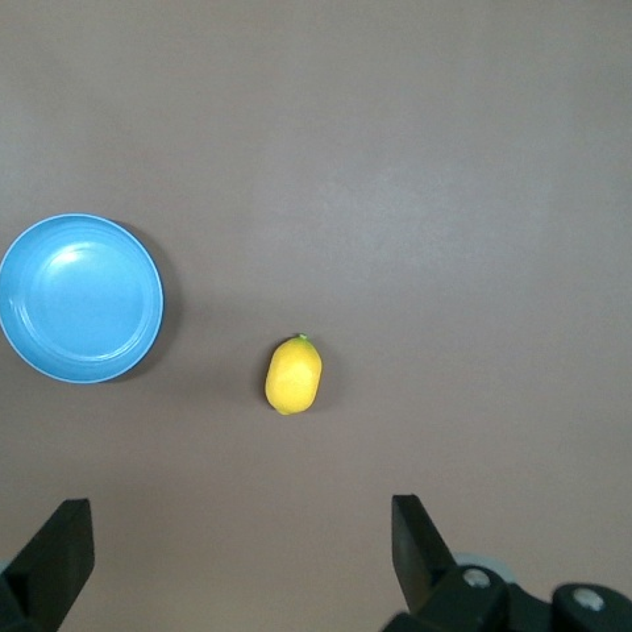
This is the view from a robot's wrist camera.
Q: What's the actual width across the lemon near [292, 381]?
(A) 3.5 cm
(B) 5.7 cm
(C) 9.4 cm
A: B
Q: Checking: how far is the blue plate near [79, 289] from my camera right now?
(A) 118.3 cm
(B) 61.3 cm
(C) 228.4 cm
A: B
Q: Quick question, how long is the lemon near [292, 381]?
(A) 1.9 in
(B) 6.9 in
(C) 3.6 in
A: C
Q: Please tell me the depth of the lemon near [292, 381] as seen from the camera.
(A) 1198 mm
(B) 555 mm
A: B
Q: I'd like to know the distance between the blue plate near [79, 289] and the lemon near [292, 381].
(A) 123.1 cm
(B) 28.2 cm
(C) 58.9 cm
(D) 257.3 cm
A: B
